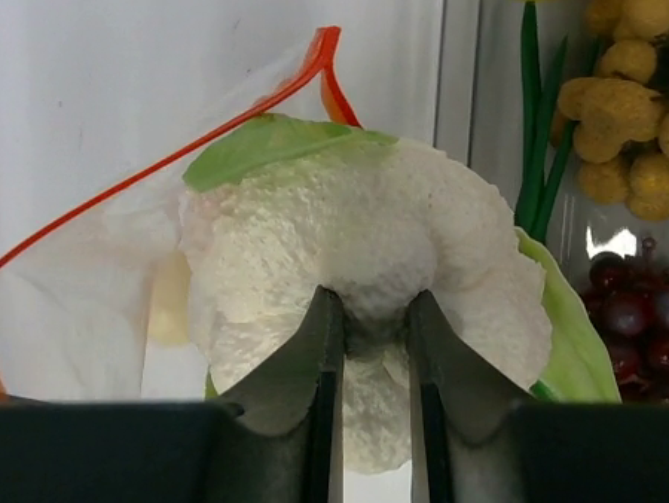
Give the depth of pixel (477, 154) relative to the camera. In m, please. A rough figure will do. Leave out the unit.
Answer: 0.33
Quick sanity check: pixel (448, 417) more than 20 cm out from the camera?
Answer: Nope.
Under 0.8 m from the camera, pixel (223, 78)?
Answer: Yep.
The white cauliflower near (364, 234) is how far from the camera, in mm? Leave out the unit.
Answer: 138
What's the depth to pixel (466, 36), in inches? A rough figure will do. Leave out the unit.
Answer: 13
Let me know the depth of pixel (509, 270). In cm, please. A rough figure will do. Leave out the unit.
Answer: 16
